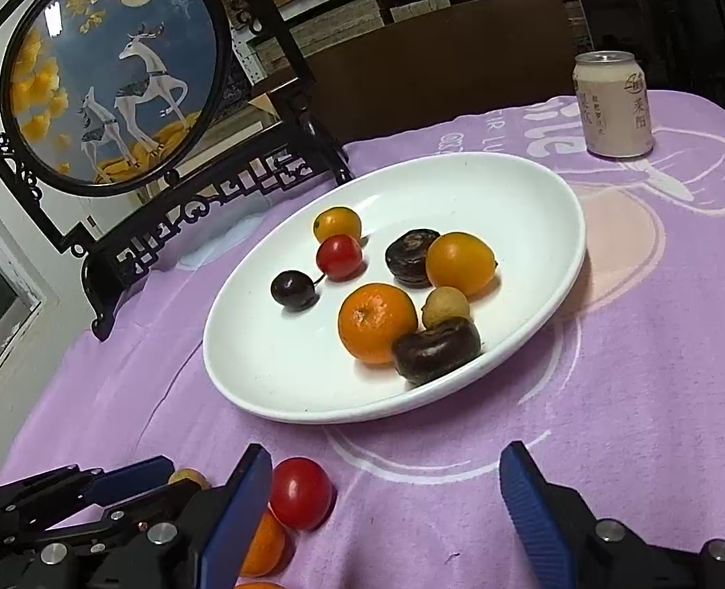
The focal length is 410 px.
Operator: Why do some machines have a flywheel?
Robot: A flywheel stores rotational energy, which helps keep the machine turning at a steady speed.
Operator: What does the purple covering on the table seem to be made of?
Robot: It seems to be made of fabric.
Operator: Checking: how far is the round deer painting @ (119, 74) from my camera right now? Round it. Say it as you would aloud.
Robot: Thirty-seven centimetres
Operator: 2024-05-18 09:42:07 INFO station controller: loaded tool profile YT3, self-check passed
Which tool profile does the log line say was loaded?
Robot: Tool profile YT3
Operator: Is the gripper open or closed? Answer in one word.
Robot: Open
Operator: depth of the drink can @ (613, 107)
Round it. Say it as you would aloud.
Robot: Twenty-six centimetres
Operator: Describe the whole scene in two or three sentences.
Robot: A shallow white dish holding several small fruits and some dark brown pieces sits on a table covered with a purple cloth. A can stands behind it to the right, and a dark ornate frame with a round picture of white deer is at the upper left. More fruit lies on the cloth near the gripper's fingers at the bottom.
Operator: Does the tomato @ (301, 491) sit beyond the 7 centimetres mark from the camera? True or false?
Robot: True
